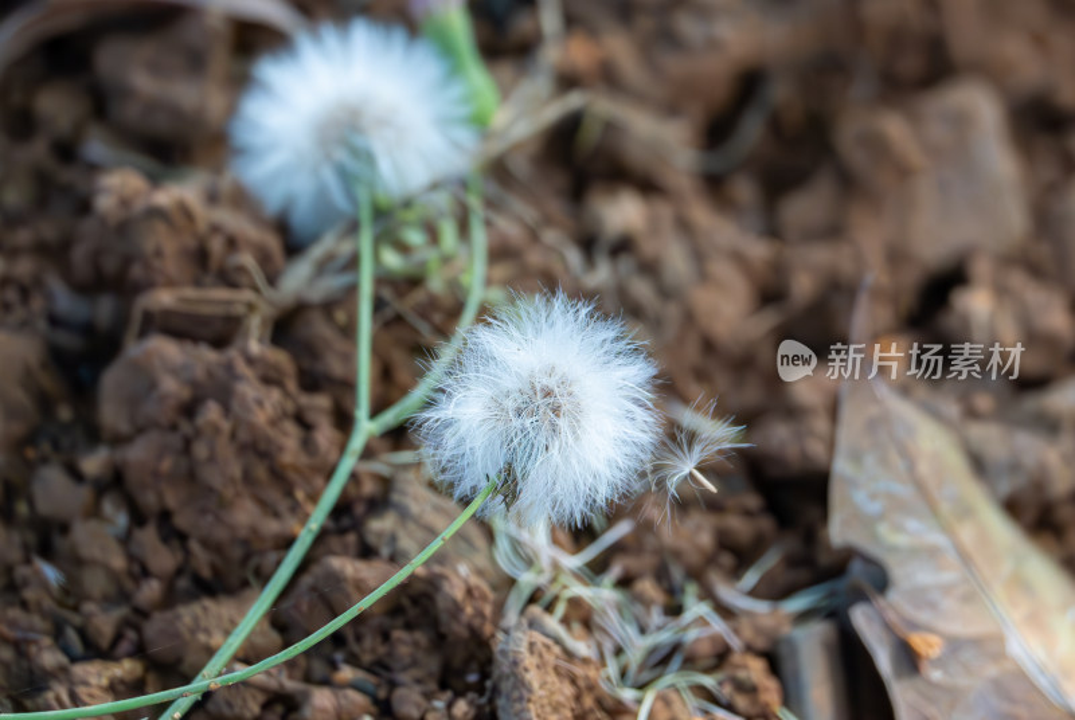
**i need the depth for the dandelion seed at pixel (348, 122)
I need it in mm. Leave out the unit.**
140

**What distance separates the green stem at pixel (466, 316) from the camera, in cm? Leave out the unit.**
13.0

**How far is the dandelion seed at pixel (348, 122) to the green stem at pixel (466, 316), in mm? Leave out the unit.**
25

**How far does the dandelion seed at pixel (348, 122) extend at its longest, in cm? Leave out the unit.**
2.5

